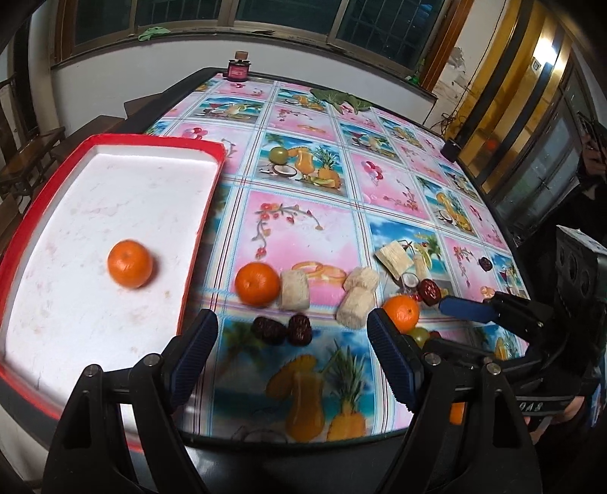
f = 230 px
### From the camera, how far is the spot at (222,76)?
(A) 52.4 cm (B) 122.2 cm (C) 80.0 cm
A

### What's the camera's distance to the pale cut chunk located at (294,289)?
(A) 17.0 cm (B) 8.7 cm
A

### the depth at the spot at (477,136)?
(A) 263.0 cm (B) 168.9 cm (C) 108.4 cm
C

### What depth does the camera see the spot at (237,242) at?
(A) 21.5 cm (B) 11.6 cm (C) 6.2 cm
A

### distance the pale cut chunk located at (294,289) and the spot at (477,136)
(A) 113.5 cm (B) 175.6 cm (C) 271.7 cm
B

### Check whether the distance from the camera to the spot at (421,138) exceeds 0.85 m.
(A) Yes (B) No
B

